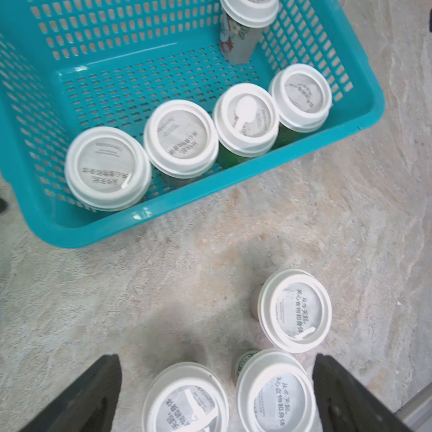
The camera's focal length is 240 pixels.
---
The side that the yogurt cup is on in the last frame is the right.
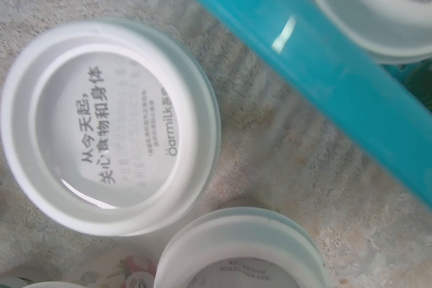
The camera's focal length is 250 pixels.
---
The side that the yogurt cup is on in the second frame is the left.
